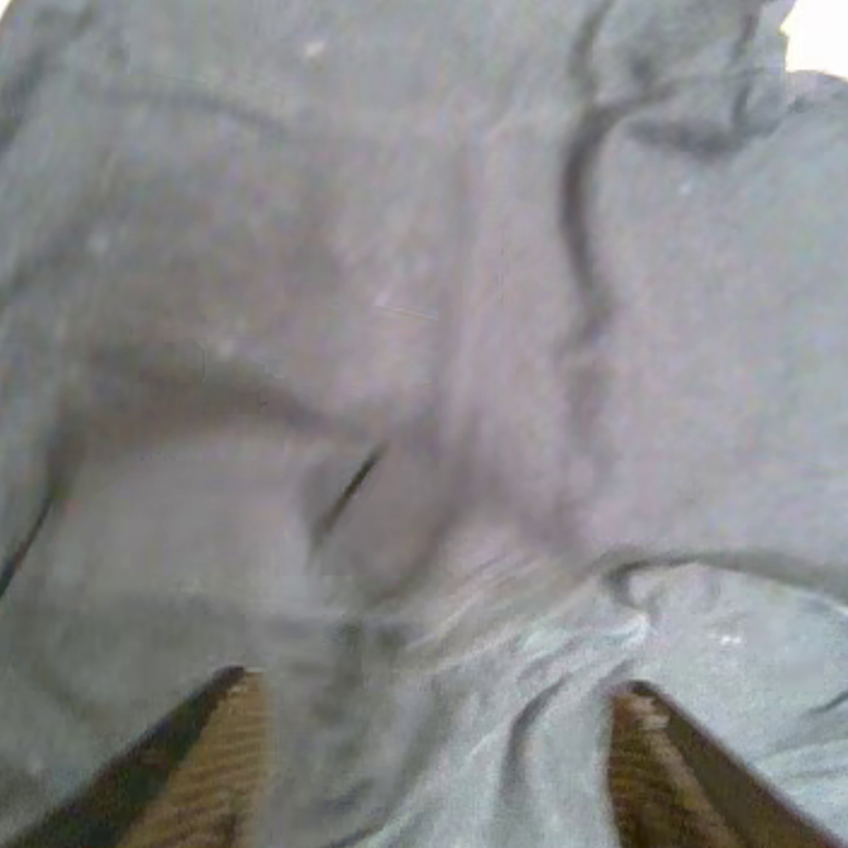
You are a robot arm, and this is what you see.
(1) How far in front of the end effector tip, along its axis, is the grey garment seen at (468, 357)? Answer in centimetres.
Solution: about 12.4 cm
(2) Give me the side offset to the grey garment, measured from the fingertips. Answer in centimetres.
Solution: right by 0.8 cm
